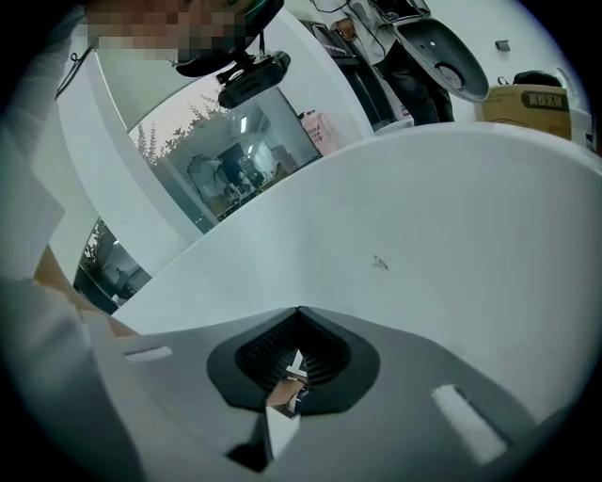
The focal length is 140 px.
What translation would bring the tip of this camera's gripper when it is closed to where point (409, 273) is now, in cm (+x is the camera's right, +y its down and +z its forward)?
(18.5, 0.5, 9.2)

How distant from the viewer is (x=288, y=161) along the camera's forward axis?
84.3 centimetres

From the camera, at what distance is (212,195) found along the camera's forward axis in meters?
0.72

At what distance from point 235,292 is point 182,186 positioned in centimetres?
70.4

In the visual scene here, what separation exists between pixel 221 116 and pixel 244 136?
0.19 metres

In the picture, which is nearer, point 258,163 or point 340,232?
point 340,232

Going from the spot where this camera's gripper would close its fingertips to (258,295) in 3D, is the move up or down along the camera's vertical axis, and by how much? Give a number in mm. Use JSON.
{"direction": "down", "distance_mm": 106}

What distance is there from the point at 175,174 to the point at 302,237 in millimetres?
836

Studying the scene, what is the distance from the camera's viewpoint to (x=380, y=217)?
0.19 meters

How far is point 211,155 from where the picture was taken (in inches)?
25.84

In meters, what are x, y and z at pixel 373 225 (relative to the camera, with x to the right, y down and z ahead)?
(0.112, -0.021, 0.208)

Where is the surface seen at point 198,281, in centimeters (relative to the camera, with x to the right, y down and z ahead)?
(-30.7, 12.6, 36.1)

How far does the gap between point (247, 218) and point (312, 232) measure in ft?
0.57

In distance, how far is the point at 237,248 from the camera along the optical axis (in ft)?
1.17

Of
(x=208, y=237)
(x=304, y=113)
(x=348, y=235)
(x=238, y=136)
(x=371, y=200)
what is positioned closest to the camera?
(x=371, y=200)

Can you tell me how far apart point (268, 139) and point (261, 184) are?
0.942 ft

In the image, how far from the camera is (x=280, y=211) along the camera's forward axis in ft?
1.09

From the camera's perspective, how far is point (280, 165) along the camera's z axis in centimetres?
83.5

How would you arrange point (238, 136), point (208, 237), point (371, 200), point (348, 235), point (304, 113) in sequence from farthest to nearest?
point (238, 136), point (304, 113), point (208, 237), point (348, 235), point (371, 200)

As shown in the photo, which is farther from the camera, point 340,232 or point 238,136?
point 238,136

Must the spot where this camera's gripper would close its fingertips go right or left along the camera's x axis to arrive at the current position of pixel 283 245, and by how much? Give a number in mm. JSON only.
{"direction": "left", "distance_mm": 37}

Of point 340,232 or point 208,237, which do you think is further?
point 208,237

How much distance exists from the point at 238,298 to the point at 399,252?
0.42 m

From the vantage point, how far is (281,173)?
0.85 metres

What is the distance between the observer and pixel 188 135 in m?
0.56

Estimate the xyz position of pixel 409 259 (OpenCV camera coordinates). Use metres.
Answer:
(0.168, 0.032, 0.190)

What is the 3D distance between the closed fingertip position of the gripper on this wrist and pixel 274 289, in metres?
0.28
